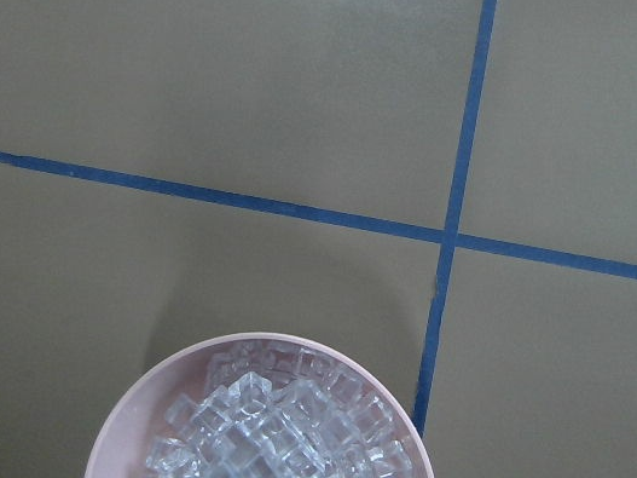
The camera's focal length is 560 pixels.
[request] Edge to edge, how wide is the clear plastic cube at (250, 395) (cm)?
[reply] 2.6 centimeters.
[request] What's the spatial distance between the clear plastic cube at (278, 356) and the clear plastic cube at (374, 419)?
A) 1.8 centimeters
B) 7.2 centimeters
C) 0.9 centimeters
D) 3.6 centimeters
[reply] B)
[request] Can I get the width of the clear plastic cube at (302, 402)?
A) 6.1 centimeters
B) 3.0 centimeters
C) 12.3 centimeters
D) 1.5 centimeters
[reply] B)
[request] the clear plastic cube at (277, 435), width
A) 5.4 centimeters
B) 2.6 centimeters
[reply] B)
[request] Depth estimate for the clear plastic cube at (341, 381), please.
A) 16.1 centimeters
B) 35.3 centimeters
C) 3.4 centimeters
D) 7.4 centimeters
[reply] B)
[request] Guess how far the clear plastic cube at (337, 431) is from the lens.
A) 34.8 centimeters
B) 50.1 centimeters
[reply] A)
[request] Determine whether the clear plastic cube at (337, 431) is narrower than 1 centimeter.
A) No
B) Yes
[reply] A)
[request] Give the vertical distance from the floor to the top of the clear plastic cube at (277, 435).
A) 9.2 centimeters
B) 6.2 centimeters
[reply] B)
